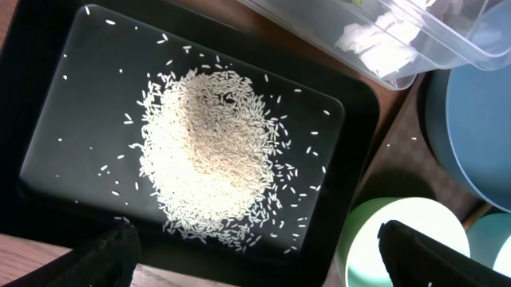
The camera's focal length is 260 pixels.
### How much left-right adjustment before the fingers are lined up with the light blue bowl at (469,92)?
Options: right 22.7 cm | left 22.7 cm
right 22.7 cm

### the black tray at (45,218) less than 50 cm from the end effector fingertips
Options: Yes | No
Yes

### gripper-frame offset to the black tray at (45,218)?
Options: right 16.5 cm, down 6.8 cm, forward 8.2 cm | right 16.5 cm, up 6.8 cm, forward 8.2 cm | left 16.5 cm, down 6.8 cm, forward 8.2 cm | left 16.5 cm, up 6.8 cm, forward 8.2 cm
left 16.5 cm, down 6.8 cm, forward 8.2 cm

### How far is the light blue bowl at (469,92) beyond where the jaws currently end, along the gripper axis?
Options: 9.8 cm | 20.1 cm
20.1 cm

